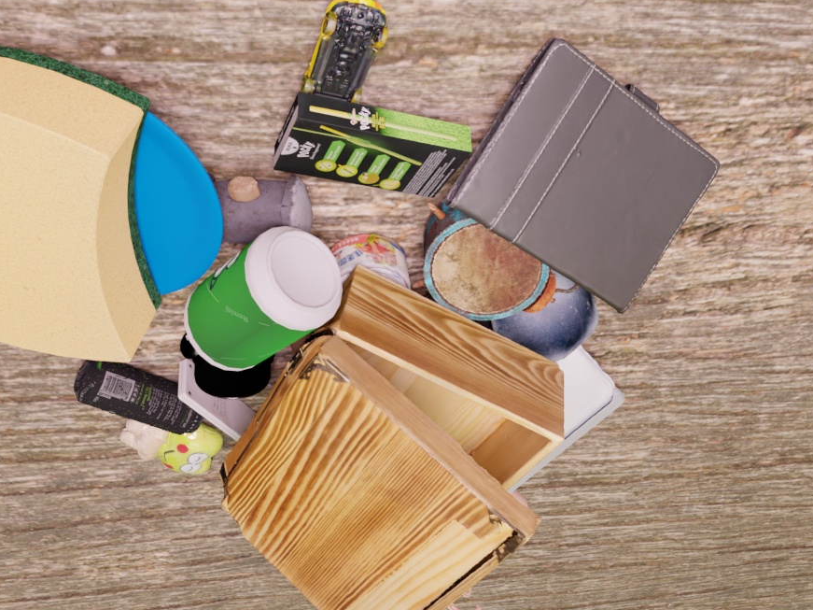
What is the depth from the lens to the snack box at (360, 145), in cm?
71.8
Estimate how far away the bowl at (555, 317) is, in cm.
87.1
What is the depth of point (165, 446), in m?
0.973
